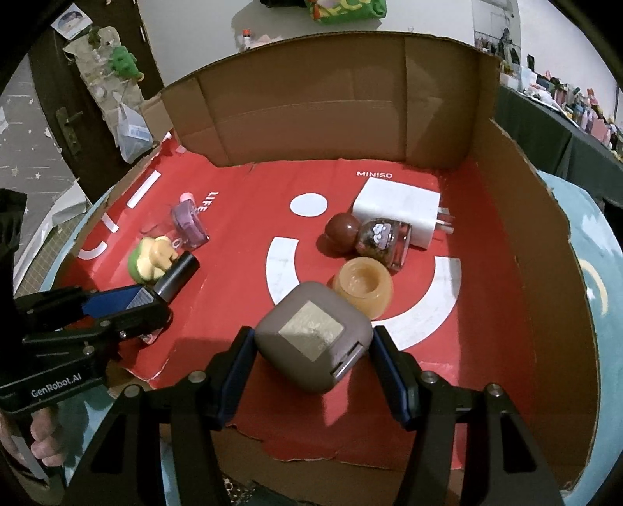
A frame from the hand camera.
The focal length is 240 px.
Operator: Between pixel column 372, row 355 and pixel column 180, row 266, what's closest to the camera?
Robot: Pixel column 372, row 355.
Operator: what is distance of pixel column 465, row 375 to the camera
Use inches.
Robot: It's about 4.0 inches away.
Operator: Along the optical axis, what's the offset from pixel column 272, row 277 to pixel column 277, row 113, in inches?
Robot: Pixel column 277, row 113 is 1.8 inches farther back.
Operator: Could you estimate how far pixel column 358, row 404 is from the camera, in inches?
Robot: It's 4.2 inches away.
